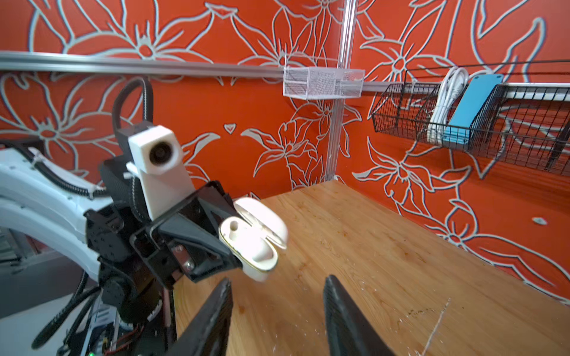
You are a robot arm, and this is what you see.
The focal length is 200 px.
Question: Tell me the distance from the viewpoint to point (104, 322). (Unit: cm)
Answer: Its depth is about 36.2 cm.

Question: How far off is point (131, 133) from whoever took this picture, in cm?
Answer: About 16.9 cm from the camera.

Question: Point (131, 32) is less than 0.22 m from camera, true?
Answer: no

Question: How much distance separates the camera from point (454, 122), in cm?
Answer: Depth: 44.8 cm.

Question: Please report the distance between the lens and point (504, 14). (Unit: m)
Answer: Maybe 0.440 m.

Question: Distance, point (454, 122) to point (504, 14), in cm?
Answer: It's about 24.3 cm.

